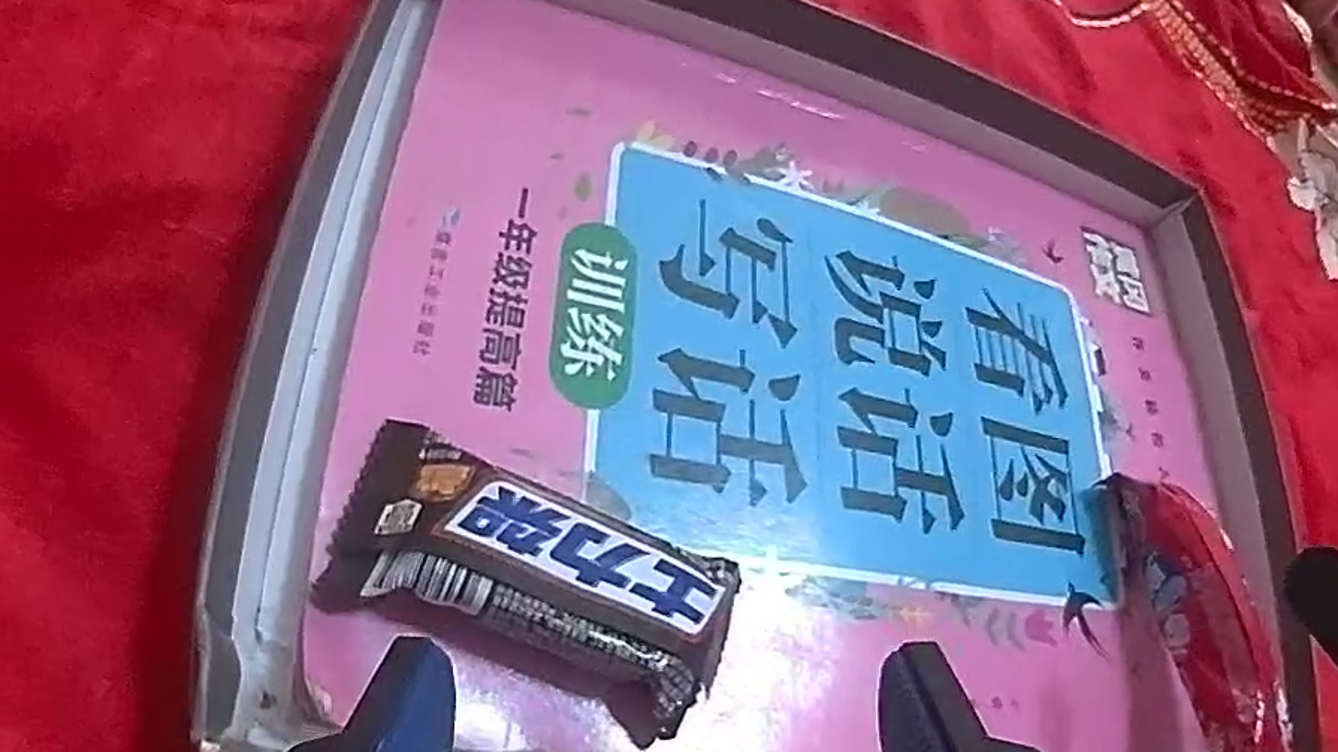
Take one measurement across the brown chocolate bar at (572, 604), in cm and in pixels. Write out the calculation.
Actual span ≈ 8.1 cm
Opposite edges: (345, 506), (718, 667)
Span in pixels = sqrt((718 - 345)^2 + (667 - 506)^2) = 406 px
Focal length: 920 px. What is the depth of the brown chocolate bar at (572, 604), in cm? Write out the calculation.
Depth = focal length * actual span / span in pixels = 920 * 8.1 / 406 = 18.4 cm
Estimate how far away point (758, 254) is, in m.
0.248
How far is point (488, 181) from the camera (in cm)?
22.3
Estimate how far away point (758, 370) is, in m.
0.233
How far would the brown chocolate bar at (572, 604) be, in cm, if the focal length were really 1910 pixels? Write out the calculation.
Depth = focal length * actual span / span in pixels = 1910 * 8.1 / 406 = 38.1 cm
